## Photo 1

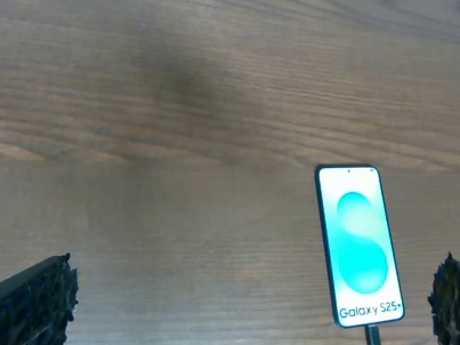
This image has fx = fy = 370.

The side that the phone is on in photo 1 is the right.
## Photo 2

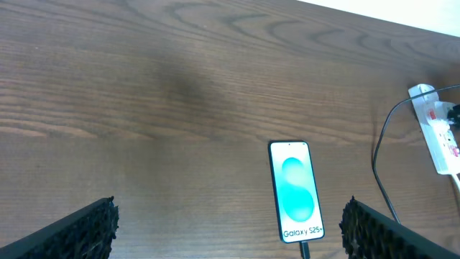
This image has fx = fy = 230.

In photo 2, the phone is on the right.
